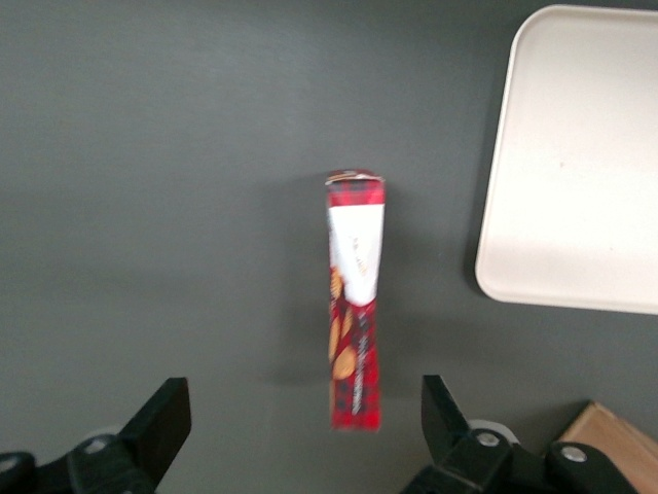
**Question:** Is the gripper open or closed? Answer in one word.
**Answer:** Open

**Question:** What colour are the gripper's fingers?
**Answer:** The gripper's fingers are black.

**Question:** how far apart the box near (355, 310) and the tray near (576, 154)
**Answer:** It comes to 10.3 inches.

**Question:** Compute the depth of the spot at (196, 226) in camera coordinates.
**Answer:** Its depth is about 15.9 inches.

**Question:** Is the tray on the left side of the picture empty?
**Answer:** The tray is on the right side of the picture, not the left, and it looks empty.

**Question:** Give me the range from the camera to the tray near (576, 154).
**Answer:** The tray near (576, 154) sits about 14.7 inches away.

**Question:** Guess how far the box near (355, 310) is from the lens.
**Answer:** 12.2 inches or so.

